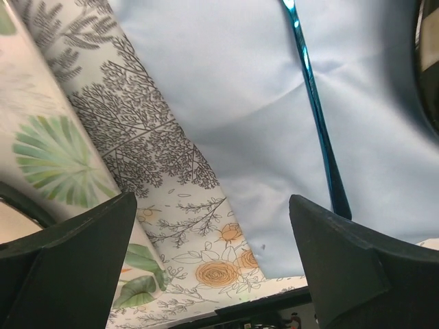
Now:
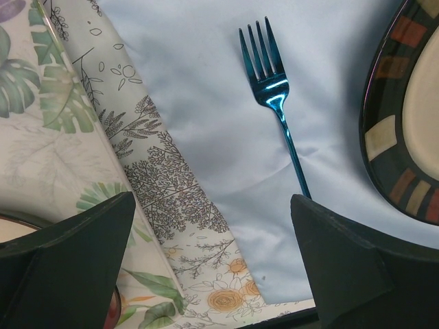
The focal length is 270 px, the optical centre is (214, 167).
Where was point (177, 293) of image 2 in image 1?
[157, 265]
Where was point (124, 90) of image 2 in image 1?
out of view
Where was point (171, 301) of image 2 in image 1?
[152, 275]
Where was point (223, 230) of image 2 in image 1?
[211, 185]
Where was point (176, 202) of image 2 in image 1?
[147, 146]
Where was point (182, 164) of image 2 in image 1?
[152, 89]
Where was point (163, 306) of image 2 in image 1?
[142, 280]
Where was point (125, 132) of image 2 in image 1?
[66, 39]
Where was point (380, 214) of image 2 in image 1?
[418, 164]
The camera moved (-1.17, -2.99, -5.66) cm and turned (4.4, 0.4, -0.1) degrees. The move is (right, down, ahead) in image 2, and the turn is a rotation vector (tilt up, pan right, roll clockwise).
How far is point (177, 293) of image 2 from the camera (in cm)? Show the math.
Same point in image 1: (157, 265)
Lens distortion: small
With the camera's turn undone = (157, 265) rotated by (-4.4, -0.4, 0.1) degrees = (153, 289)
Shift in x = 153 - 177 = -24 px
Pixels from centre = 153 - 214 = -61 px
Depth = (focal length × move right - pixels from centre × move ahead) / shift = (270 × (-1.17) - (-61) × (-5.66)) / (-24) = (-315.9 - 345.26) / (-24) = -661.16 / (-24) = 27.5 cm
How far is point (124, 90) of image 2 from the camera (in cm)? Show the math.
Same point in image 1: out of view, so can't triangulate
Depth by eye ≈ 18.2 cm
